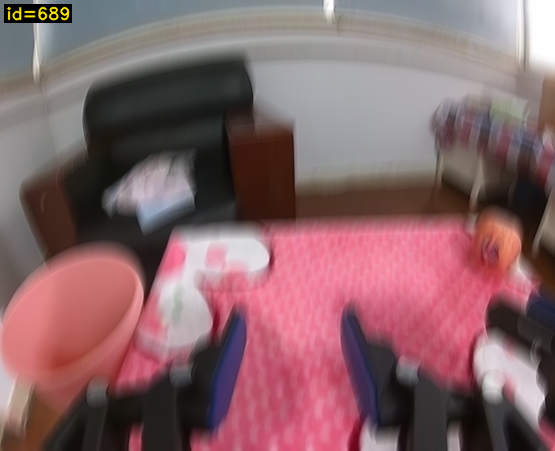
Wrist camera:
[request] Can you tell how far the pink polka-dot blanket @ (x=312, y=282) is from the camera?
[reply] about 33.6 cm
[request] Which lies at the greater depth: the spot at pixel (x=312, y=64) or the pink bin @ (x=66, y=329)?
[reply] the spot at pixel (x=312, y=64)
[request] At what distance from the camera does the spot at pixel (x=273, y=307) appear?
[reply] about 30.4 cm
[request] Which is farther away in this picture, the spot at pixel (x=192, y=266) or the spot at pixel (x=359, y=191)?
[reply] the spot at pixel (x=359, y=191)
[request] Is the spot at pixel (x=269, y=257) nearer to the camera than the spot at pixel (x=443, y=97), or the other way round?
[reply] the spot at pixel (x=269, y=257)
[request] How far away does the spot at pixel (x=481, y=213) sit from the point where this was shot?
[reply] about 140.0 cm
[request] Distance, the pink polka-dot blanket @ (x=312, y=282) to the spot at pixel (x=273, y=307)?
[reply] about 6.0 cm
